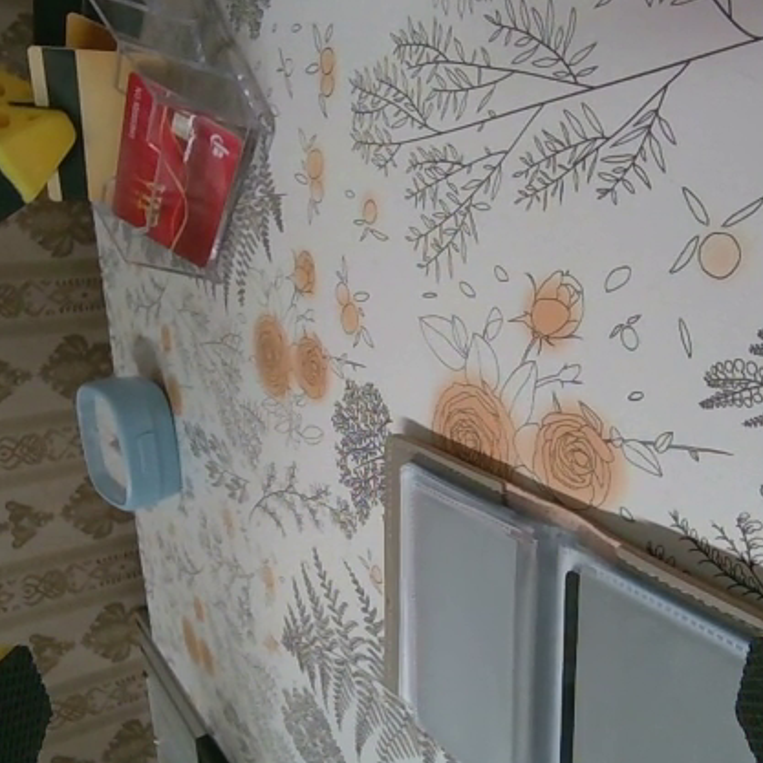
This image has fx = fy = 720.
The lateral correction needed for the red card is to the left.
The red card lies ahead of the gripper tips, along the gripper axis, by 266 mm.
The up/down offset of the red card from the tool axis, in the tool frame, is 35 mm up.
